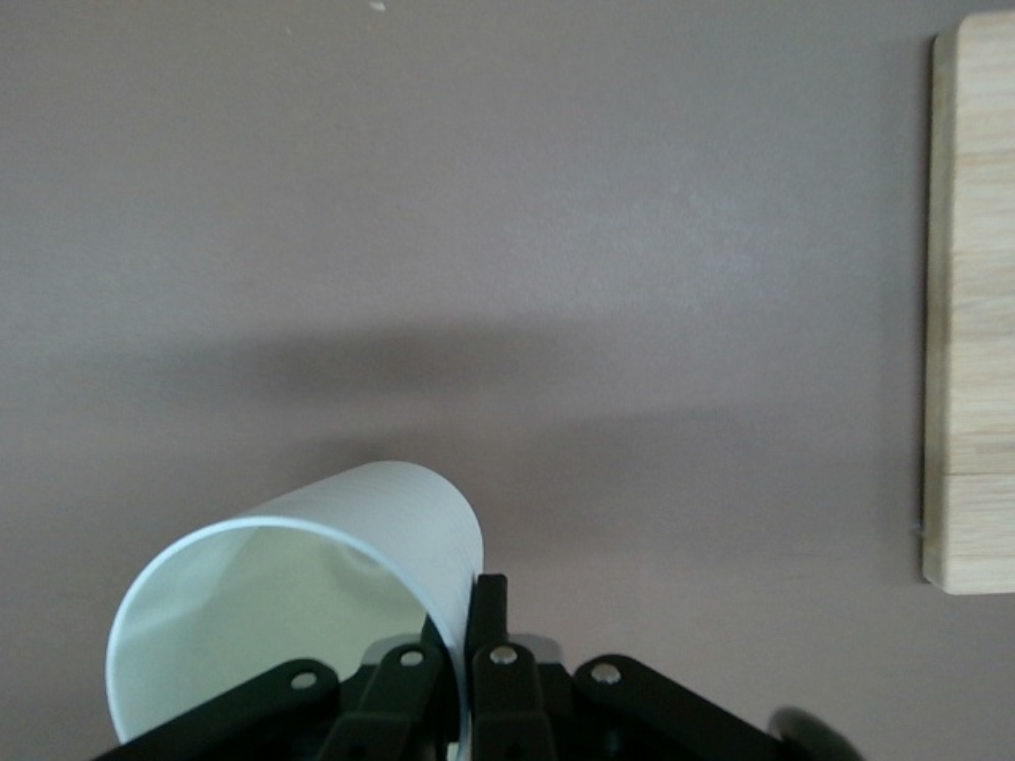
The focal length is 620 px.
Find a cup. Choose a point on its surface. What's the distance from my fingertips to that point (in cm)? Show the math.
Where the fingertips would meet: pixel (470, 606), depth ≈ 16.4 cm
Cup: pixel (340, 566), depth ≈ 21.1 cm
Ahead = object depth - fingertip depth = 21.1 - 16.4 = 4.7 cm
Right of the fingertips ≈ -4.8 cm
Down from the fingertips ≈ 0.4 cm
Straight-line distance = √(ahead² + right² + down²) = √(4.7² + (-4.8)² + 0.4²) = 6.7 cm
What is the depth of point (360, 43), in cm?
25.8
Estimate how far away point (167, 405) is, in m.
0.281
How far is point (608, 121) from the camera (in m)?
0.258
